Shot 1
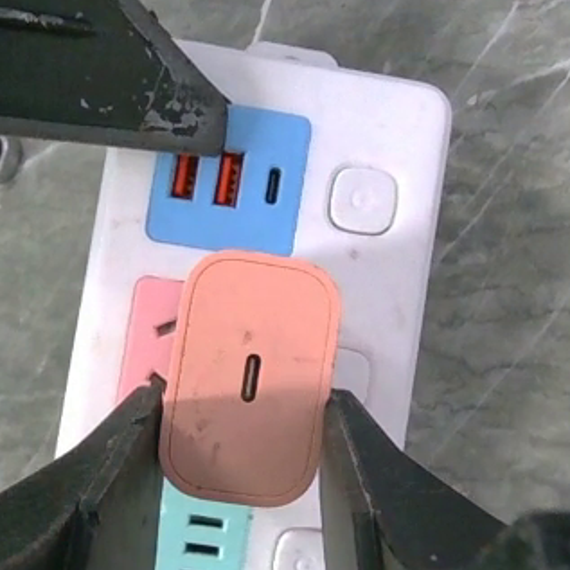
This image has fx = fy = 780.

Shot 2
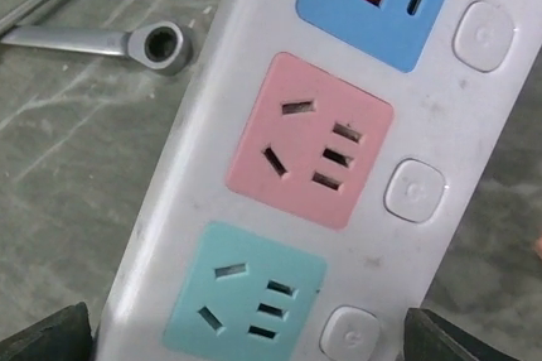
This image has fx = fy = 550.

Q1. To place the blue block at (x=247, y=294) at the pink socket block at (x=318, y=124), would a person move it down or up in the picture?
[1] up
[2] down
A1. 1

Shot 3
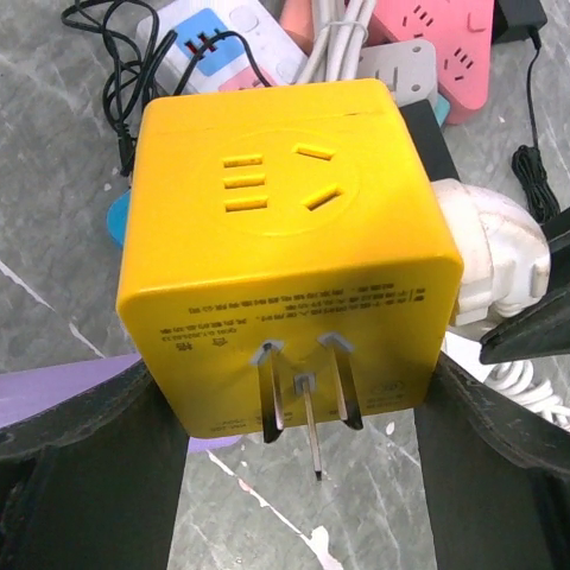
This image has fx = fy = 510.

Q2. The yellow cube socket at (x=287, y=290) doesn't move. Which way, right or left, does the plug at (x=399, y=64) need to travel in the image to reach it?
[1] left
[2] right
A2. 1

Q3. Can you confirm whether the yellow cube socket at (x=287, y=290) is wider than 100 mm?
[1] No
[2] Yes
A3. 1

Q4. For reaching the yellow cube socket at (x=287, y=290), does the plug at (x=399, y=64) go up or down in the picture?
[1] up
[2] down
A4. 2

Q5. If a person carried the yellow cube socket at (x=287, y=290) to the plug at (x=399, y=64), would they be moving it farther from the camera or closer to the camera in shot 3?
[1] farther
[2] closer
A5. 1

